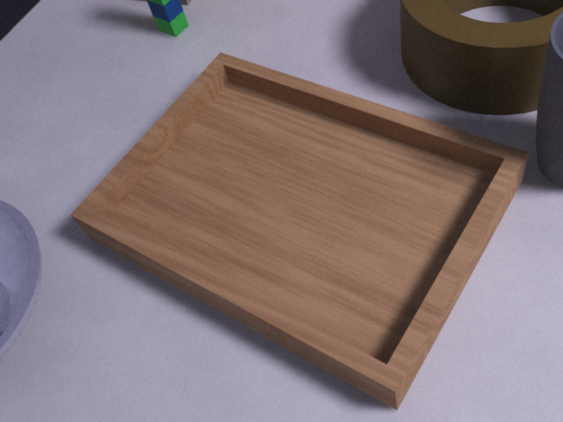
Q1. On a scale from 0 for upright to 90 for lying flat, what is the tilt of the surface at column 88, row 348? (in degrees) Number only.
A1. 90

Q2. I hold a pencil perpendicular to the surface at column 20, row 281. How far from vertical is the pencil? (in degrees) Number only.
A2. 39

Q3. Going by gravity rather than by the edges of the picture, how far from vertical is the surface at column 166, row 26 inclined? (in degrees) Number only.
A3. 0

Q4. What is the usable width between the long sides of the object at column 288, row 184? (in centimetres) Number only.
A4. 11.9

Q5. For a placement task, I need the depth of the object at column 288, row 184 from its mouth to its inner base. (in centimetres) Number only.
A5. 1.4

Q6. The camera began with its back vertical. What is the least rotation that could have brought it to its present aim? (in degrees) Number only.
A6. 53

